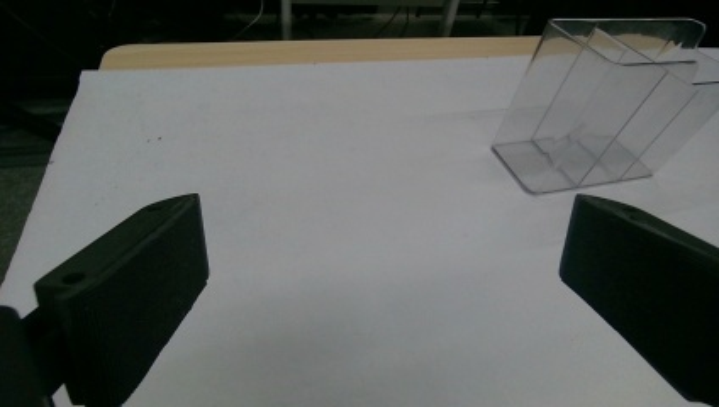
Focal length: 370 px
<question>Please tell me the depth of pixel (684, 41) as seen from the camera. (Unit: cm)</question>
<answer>27.8</answer>
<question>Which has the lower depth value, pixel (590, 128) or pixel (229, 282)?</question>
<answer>pixel (229, 282)</answer>
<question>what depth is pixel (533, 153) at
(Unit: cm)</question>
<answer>29.6</answer>
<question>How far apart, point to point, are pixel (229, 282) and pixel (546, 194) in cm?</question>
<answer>22.5</answer>
